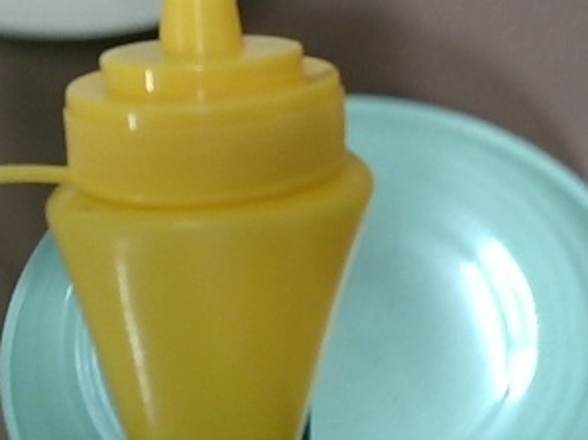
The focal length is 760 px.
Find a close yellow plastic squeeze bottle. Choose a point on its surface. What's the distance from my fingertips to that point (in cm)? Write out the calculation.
Where the fingertips would meet: at (257, 439), depth ≈ 16.4 cm
Close yellow plastic squeeze bottle: at (205, 222), depth ≈ 8.6 cm
Forward = object depth − fingertip depth = 8.6 − 16.4 = -7.8 cm
Right of the fingertips ≈ -0.1 cm
Down from the fingertips ≈ -5.3 cm
Straight-line distance = √(forward² + right² + down²) = √((-7.8)² + (-0.1)² + (-5.3)²) = 9.4 cm
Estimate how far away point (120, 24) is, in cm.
18.3
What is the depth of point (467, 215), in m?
0.223
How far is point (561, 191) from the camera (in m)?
0.202
